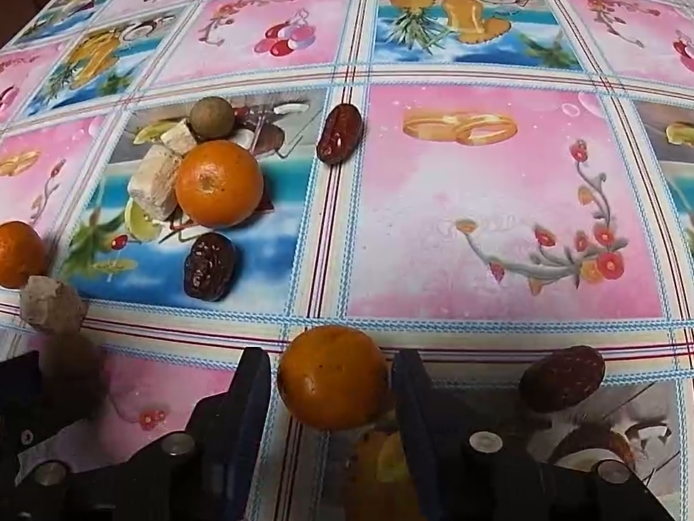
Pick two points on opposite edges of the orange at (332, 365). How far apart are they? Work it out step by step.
True size ≈ 3.0 cm
Endpoints: (332, 325), (332, 430)
Apparent size = 430 - 325 = 105 px
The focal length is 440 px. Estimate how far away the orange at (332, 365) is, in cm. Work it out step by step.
Depth = focal length * true size / apparent size = 440 * 3.0 / 105 = 12.6 cm
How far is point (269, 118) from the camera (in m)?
0.217
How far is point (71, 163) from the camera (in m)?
0.235
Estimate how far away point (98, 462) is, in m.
0.135
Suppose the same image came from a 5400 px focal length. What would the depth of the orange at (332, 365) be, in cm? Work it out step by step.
Depth = focal length * true size / apparent size = 5400 * 3.0 / 105 = 154.3 cm
